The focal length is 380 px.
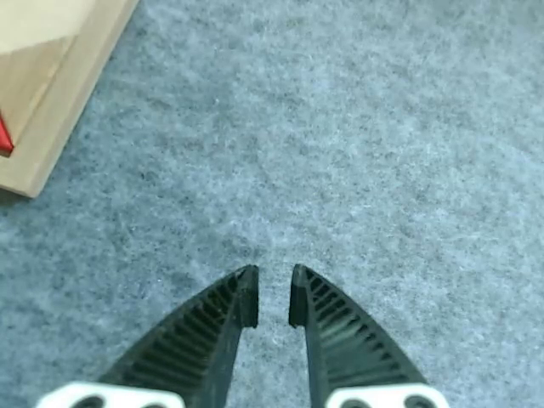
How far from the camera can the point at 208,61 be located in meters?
0.162

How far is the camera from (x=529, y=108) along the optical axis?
190 mm

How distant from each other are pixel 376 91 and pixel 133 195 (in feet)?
0.376

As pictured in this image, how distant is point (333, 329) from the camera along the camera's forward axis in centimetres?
9.3

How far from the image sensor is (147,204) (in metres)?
0.144

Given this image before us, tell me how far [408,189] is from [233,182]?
0.248 feet

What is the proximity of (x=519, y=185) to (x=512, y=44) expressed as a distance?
0.077 metres

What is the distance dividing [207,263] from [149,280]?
21mm

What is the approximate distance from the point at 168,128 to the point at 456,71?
0.138 metres

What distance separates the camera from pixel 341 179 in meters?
0.162

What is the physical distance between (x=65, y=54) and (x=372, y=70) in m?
0.128

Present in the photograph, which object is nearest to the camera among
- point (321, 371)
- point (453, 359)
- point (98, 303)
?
point (321, 371)

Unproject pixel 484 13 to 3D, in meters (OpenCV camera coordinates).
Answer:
(0.105, -0.099, 0.199)

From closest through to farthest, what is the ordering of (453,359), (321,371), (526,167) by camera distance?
(321,371)
(453,359)
(526,167)

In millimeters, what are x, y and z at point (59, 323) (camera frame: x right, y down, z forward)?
(-75, 40, 130)

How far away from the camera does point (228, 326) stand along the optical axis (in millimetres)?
96

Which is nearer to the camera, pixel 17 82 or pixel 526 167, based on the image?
pixel 17 82

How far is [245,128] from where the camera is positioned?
159 millimetres

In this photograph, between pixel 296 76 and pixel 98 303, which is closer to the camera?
pixel 98 303

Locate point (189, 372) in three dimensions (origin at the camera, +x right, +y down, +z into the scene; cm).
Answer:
(-2.0, 3.6, 8.2)

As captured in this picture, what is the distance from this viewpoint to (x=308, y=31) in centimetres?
17.6

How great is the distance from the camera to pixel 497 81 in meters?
0.191

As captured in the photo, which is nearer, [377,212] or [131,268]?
[131,268]
